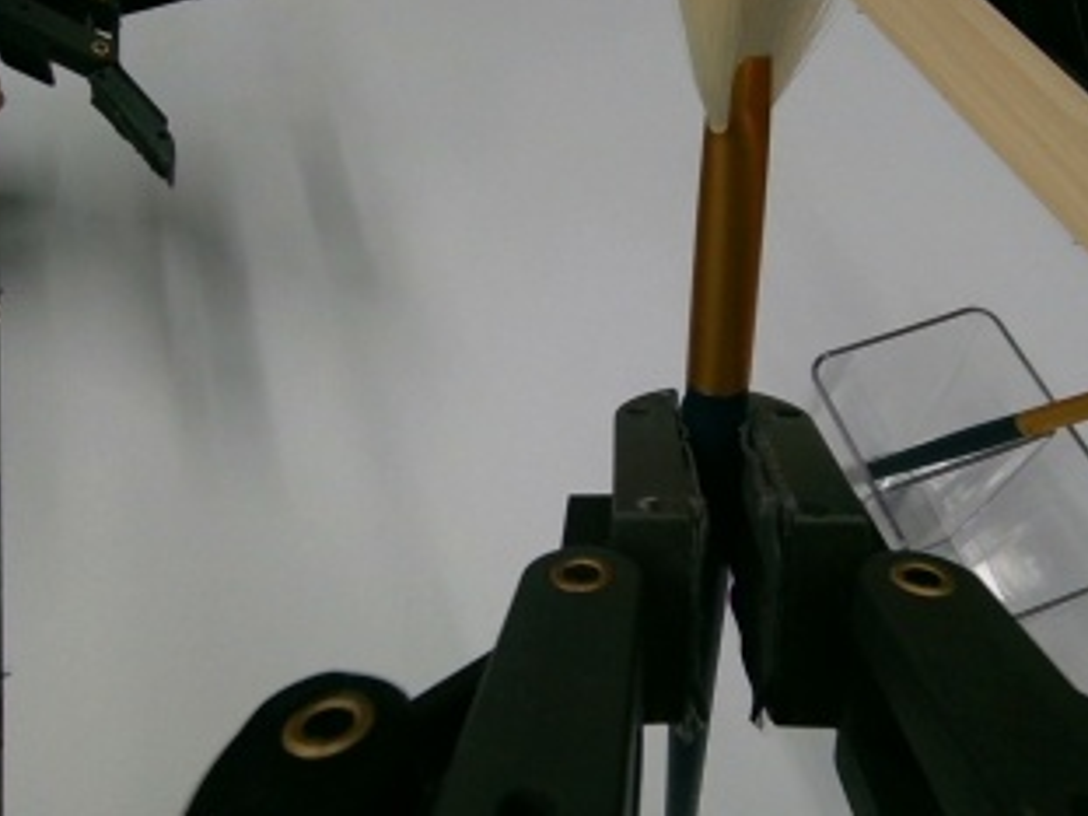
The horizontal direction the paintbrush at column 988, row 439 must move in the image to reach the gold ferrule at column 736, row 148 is left.
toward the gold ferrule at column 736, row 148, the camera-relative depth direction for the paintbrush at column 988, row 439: closer
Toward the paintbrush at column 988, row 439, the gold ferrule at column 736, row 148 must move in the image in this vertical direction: down.
